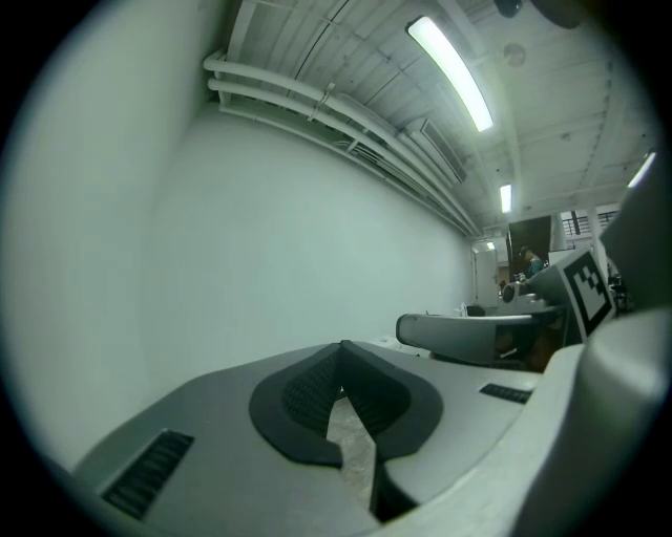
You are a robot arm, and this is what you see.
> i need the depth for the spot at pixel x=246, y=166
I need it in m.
I'd say 0.94 m.
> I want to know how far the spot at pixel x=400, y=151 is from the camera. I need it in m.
Around 1.27 m.
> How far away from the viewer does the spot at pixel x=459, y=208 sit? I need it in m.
2.13 m or so.
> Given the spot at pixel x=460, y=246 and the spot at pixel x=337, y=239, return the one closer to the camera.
The spot at pixel x=337, y=239 is in front.
